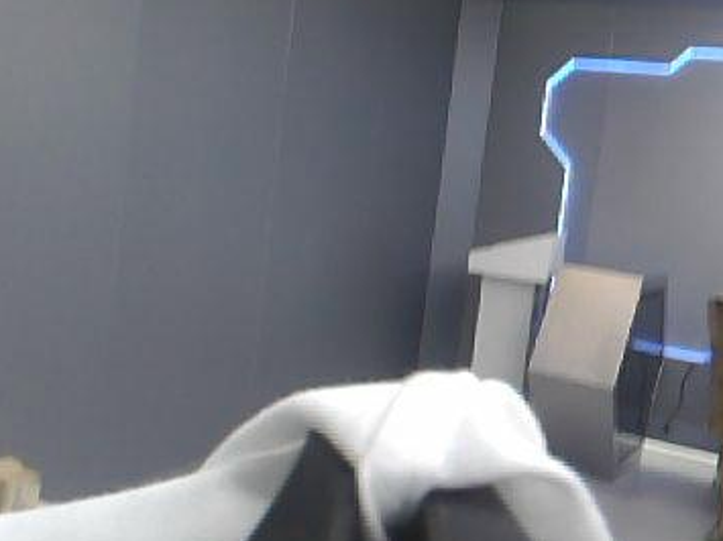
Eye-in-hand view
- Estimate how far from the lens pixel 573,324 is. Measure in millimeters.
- Its depth is about 5358 mm.
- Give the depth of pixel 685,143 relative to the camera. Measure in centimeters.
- I'd estimate 542.1 cm.
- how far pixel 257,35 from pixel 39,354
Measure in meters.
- Around 1.663 m, point to point.
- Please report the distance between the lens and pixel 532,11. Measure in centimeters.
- 605.0 cm from the camera.
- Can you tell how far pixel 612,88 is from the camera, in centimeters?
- Approximately 569.0 cm.
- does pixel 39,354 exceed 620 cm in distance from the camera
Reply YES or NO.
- NO
